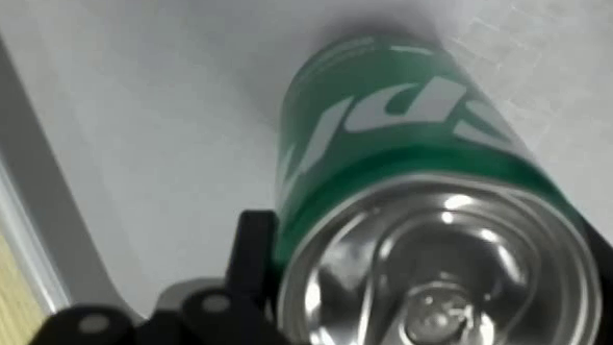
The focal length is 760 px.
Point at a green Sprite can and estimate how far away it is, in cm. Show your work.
Position in the image: (440, 286)
Edges: (280, 228), (581, 228)
Size in pixels = 581 - 280 = 301 px
Physical size ≈ 5.4 cm
Distance from the camera = focal length × physical size / size in pixels = 760 × 5.4 / 301 = 13.6 cm
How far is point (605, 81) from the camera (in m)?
0.231
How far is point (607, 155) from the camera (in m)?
0.241
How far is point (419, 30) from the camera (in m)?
0.225
